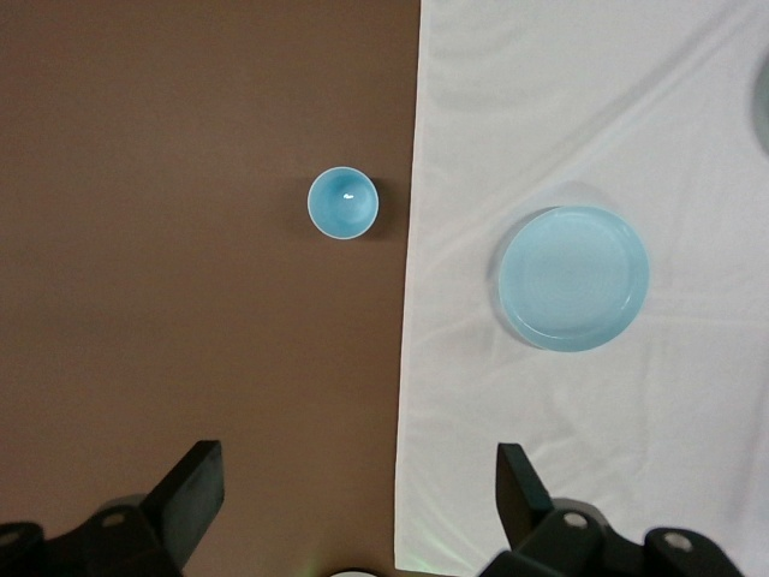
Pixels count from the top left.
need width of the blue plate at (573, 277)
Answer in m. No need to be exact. 0.19
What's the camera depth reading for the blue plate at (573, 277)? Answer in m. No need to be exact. 0.58
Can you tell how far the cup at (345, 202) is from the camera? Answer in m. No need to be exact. 0.58
